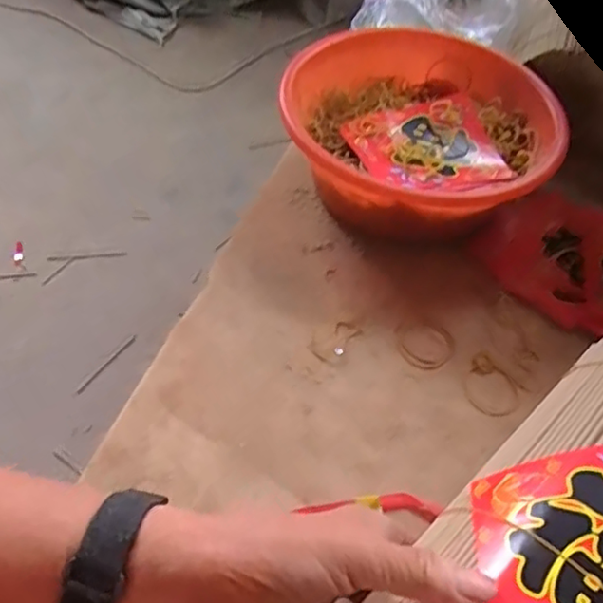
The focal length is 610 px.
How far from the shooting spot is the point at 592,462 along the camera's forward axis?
315 mm

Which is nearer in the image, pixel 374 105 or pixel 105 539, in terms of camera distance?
pixel 105 539

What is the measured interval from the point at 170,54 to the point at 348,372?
1438 mm

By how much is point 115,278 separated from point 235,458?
73.4cm

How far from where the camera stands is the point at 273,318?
0.505 m

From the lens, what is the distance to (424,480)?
42.9 cm

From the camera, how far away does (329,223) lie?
0.580m

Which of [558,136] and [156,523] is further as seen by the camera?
[558,136]

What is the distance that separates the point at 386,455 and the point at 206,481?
13.0cm

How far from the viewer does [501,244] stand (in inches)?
22.48

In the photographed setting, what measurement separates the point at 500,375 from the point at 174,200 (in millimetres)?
892

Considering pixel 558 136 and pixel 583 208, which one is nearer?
pixel 558 136

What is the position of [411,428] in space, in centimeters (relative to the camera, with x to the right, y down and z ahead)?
(8.3, 9.6, 45.5)

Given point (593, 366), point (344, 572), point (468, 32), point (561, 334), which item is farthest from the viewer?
point (468, 32)

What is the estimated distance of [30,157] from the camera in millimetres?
1326

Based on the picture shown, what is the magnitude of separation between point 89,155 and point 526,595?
1.309m

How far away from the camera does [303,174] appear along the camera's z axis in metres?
0.619

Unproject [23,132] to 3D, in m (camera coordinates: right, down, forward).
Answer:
(-0.623, -0.378, 1.359)

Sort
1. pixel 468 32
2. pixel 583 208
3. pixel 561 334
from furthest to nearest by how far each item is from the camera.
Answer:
pixel 468 32 → pixel 583 208 → pixel 561 334

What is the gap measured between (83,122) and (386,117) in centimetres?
104.2

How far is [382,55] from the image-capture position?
65.9cm

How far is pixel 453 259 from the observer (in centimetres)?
55.1

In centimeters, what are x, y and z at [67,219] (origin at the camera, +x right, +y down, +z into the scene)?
(-45.5, -15.9, 118.2)
